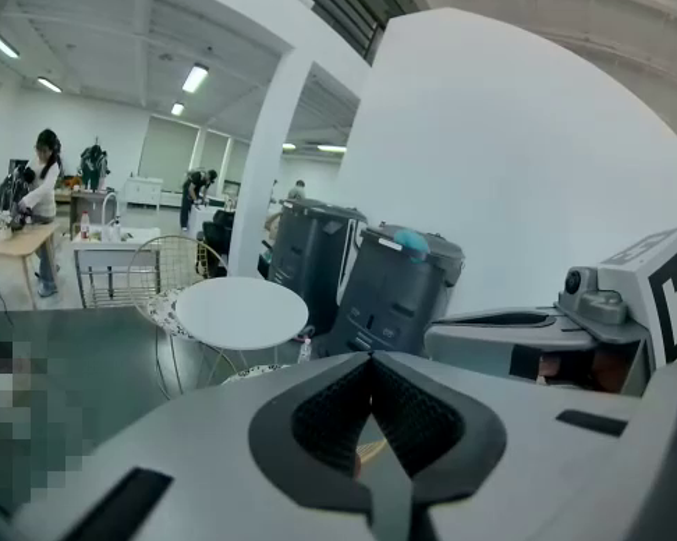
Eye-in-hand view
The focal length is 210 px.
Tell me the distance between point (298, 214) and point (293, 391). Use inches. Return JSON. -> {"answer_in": 63.0}
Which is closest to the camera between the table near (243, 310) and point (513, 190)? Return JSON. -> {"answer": "table near (243, 310)"}
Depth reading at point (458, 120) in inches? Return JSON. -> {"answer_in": 50.1}
